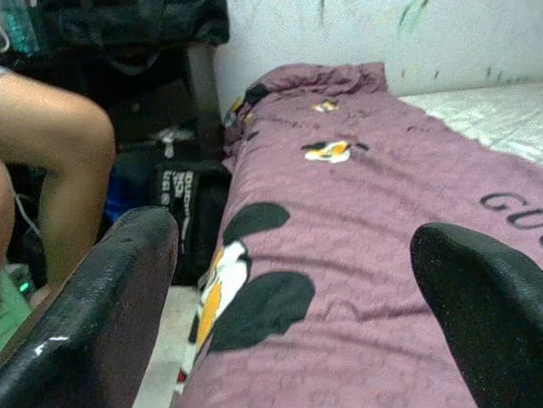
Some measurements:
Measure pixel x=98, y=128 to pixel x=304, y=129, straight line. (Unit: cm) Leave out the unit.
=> 44.4
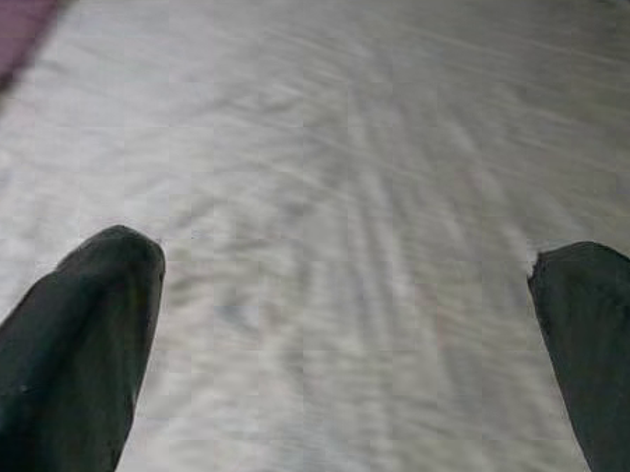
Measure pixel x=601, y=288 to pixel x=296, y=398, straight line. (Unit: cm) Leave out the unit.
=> 43.8
